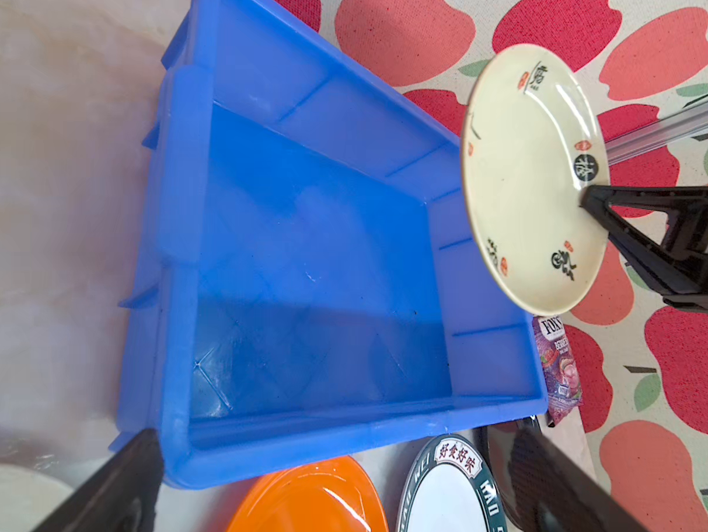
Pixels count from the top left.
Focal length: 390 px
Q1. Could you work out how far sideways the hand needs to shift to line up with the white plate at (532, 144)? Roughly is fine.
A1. right by 129 mm

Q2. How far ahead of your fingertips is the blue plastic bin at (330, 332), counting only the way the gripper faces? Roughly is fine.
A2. about 189 mm

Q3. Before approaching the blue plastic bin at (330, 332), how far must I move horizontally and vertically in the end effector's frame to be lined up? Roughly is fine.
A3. left by 4 mm, then down by 134 mm

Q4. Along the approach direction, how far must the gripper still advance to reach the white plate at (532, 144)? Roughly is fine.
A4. about 187 mm

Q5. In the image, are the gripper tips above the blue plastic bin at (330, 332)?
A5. no

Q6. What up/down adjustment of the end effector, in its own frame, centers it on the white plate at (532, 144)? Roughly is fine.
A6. up by 15 mm

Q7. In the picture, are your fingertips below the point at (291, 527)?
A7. no

